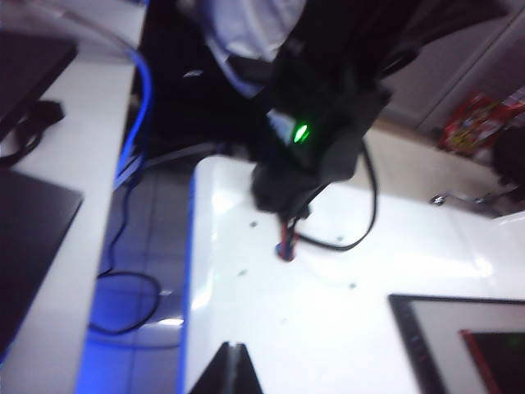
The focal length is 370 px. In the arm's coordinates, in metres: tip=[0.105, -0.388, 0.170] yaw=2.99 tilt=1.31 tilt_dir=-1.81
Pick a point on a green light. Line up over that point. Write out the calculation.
Green light: pixel (300, 132)
Where the gripper would land: below the picture
Error right in the picture ≈ 0.046 m
Error up in the picture ≈ 0.180 m
Picture right, in the arm's axes = (cos(yaw), sin(yaw)) = (cos(2.99), sin(2.99)) = (-0.989, 0.151)
Picture up, in the arm's axes = (-sin(yaw), cos(yaw)) = (-0.151, -0.989)
Move = error right × picture right + error up × picture up = 0.046 × (-0.989, 0.151) + 0.180 × (-0.151, -0.989) = (-0.073, -0.171) m
Goal = tip + move = (0.105, -0.388) + (-0.073, -0.171) = (0.032, -0.559) m
Length of the move = √((-0.073)² + (-0.171)²) = 0.186 m
Already lined up (within 0.02 m)? 0.186 ≥ 0.02, so no
